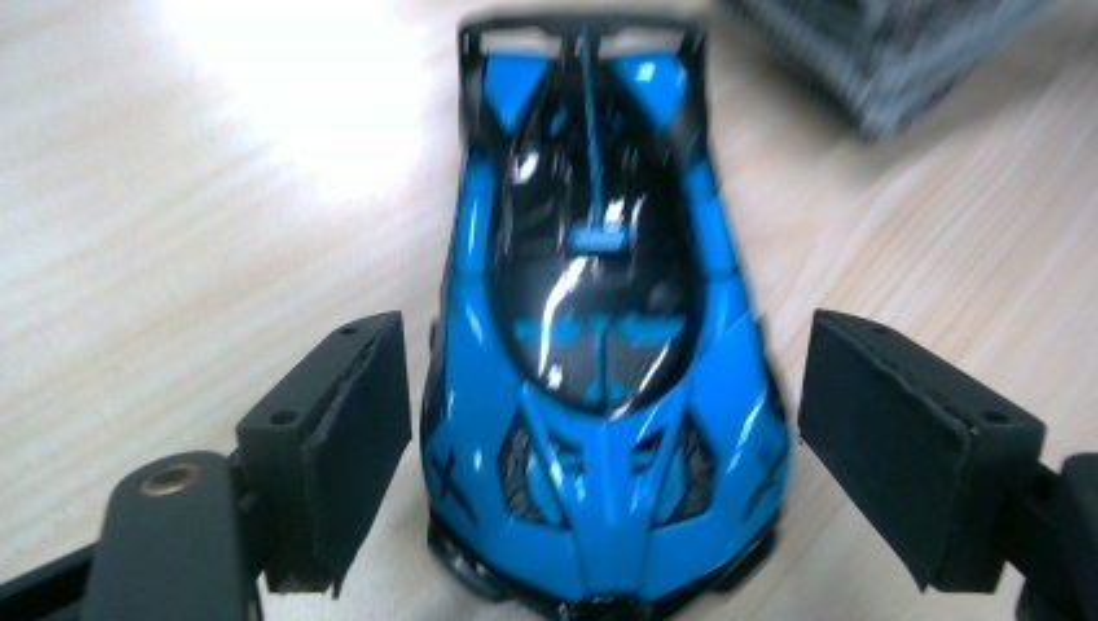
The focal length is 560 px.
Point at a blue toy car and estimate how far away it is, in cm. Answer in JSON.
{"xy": [604, 435], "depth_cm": 9.9}
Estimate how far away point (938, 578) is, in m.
0.063
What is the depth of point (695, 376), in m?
0.104
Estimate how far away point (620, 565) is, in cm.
9.1
